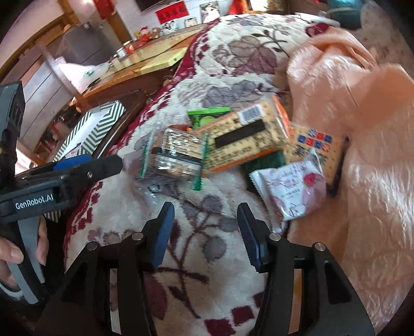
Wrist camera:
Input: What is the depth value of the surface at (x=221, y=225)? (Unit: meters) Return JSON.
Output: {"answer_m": 0.165}
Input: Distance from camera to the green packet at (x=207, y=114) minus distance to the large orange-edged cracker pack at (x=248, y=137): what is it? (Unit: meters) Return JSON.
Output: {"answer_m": 0.053}
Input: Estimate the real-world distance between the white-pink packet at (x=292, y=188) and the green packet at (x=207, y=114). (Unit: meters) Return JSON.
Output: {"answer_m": 0.145}
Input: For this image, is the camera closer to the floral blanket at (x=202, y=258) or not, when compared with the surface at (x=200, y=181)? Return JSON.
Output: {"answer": true}
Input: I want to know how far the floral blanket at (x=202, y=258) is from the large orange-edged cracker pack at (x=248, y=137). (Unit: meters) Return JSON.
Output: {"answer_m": 0.137}
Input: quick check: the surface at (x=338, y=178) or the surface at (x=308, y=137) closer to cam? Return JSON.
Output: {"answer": "surface at (x=338, y=178)"}
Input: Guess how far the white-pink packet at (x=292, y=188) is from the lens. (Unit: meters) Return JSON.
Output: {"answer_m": 0.133}
